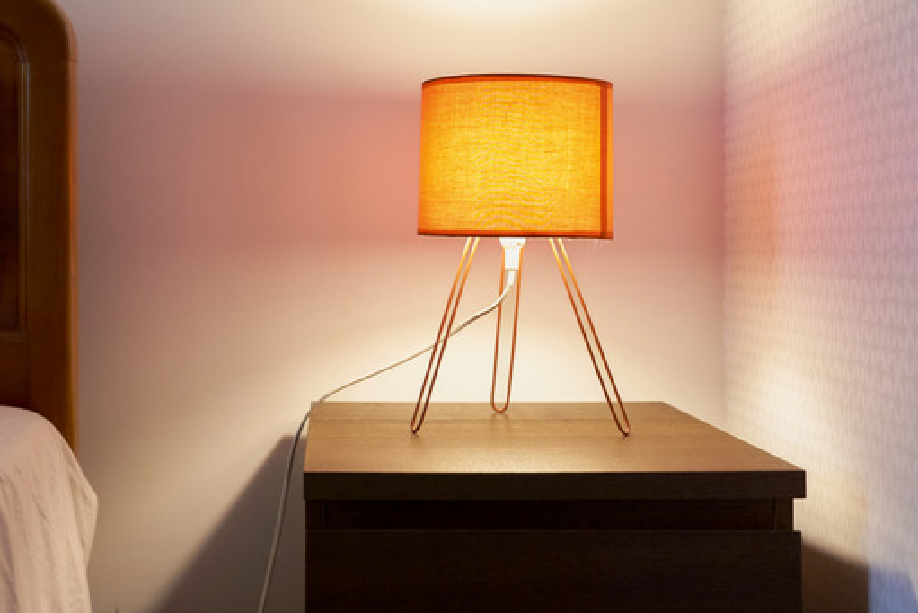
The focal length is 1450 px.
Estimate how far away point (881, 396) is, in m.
1.196
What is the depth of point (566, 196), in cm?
124.7
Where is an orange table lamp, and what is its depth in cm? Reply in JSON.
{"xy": [516, 196], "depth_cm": 123.7}
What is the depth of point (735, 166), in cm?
148.6
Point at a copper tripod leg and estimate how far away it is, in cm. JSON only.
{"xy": [591, 338], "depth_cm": 148.6}
